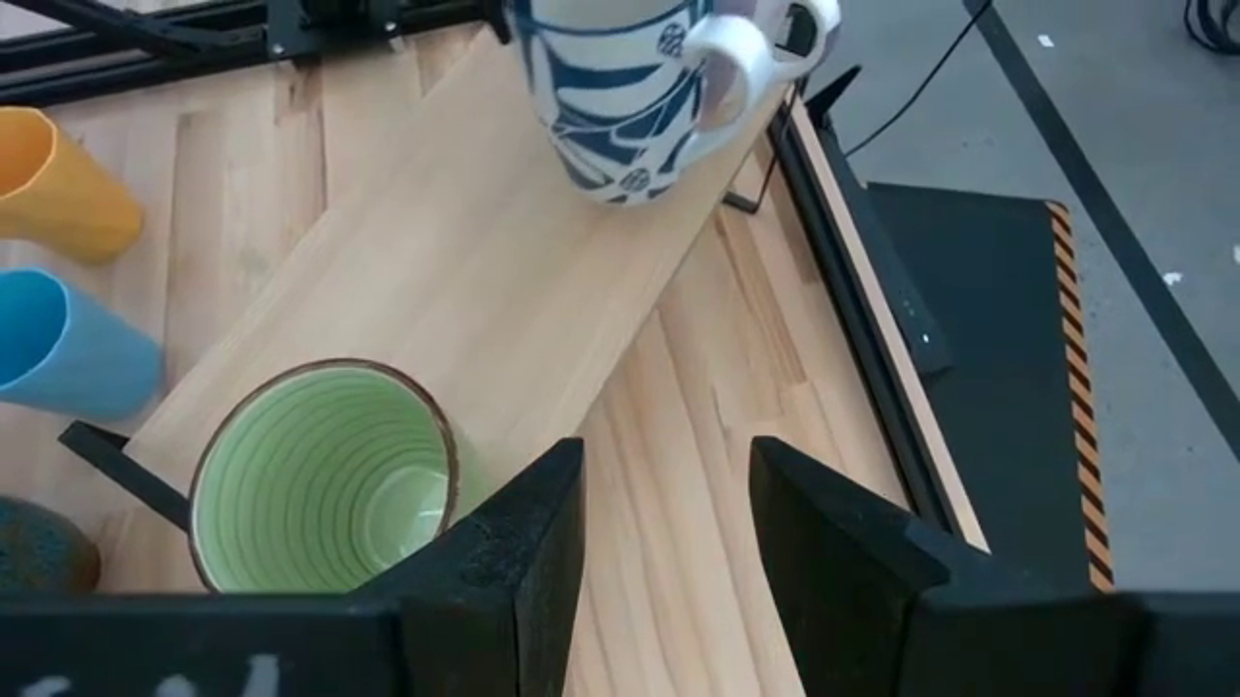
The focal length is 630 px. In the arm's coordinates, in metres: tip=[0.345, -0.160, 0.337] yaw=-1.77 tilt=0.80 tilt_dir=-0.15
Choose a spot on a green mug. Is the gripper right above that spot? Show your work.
Green mug: pixel (326, 483)
Spot straight below the gripper: (651, 597)
Offset right in the picture ≈ -0.135 m
Offset up in the picture ≈ 0.030 m
Picture right, in the arm's axes = (cos(yaw), sin(yaw)) = (cos(-1.77), sin(-1.77)) = (-0.198, -0.980)
Picture up, in the arm's axes = (-sin(yaw), cos(yaw)) = (0.980, -0.198)
Move = offset right × picture right + offset up × picture up = -0.135 × (-0.198, -0.980) + 0.030 × (0.980, -0.198) = (0.056, 0.126) m
Target = tip + move = (0.345, -0.160) + (0.056, 0.126) = (0.401, -0.034) m
Length of the move = √(0.056² + 0.126²) = 0.138 m
Lined up (within 0.02 m)? 0.138 ≥ 0.02, so no
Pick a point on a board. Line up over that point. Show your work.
Board: pixel (485, 272)
Spot straight below the gripper: (651, 597)
Offset right in the picture ≈ -0.091 m
Offset up in the picture ≈ 0.158 m
Picture right, in the arm's axes = (cos(yaw), sin(yaw)) = (cos(-1.77), sin(-1.77)) = (-0.198, -0.980)
Picture up, in the arm's axes = (-sin(yaw), cos(yaw)) = (0.980, -0.198)
Move = offset right × picture right + offset up × picture up = -0.091 × (-0.198, -0.980) + 0.158 × (0.980, -0.198) = (0.173, 0.058) m
Target = tip + move = (0.345, -0.160) + (0.173, 0.058) = (0.518, -0.102) m
Length of the move = √(0.173² + 0.058²) = 0.182 m
Lined up before the move (within 0.02 m)? 0.182 ≥ 0.02, so no
